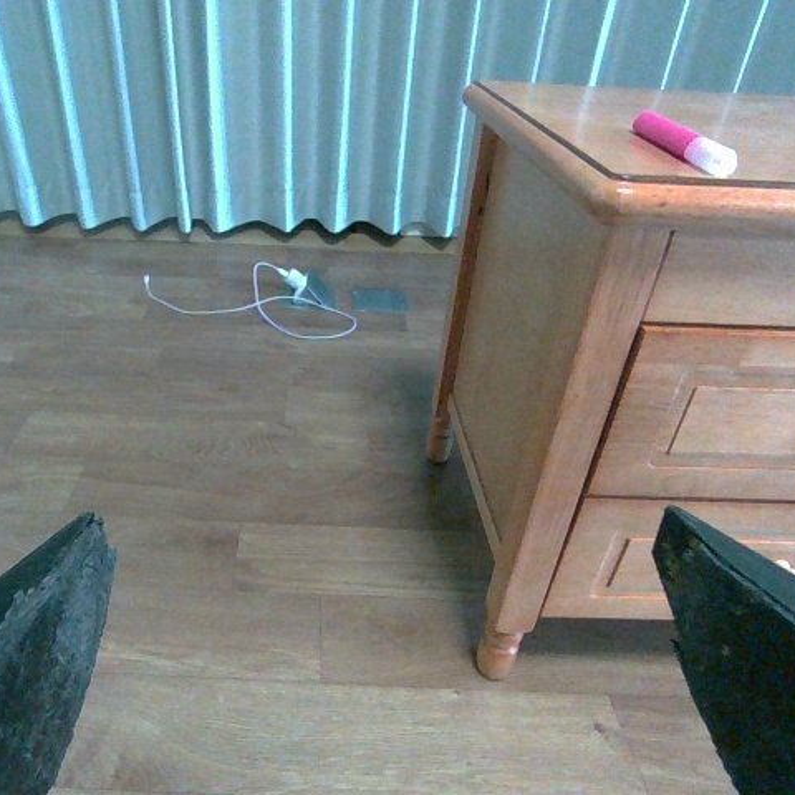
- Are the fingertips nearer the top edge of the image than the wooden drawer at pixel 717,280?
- No
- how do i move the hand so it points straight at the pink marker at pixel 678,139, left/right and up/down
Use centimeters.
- Right: 22.7cm; up: 0.5cm
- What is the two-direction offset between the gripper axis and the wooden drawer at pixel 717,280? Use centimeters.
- Right: 24.6cm; down: 7.0cm
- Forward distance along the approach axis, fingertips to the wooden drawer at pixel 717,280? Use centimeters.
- 31.6cm
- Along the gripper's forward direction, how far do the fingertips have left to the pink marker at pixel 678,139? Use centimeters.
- 37.1cm
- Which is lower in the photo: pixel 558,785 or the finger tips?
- Pixel 558,785
